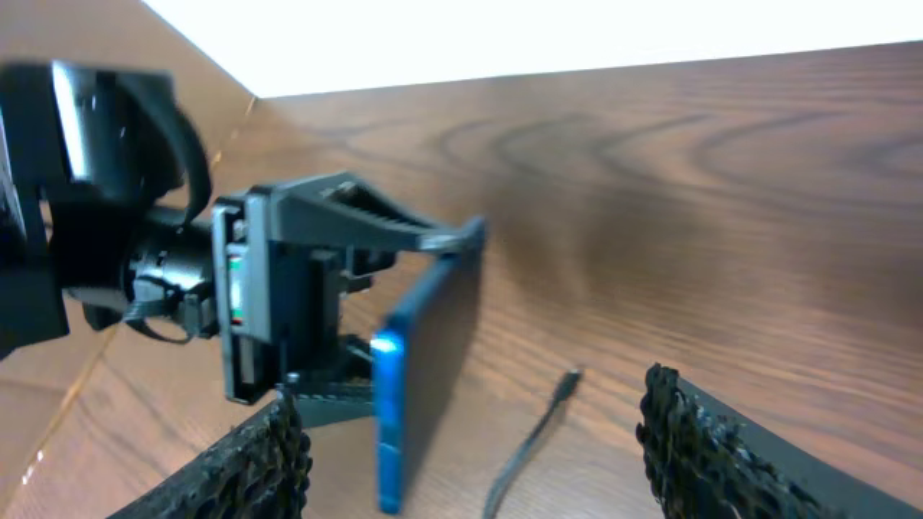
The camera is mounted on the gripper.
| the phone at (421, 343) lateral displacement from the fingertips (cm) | left 1 |
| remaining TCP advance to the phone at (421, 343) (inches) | 2 |
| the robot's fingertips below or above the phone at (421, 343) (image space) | below |
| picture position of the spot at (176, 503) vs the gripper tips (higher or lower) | lower |
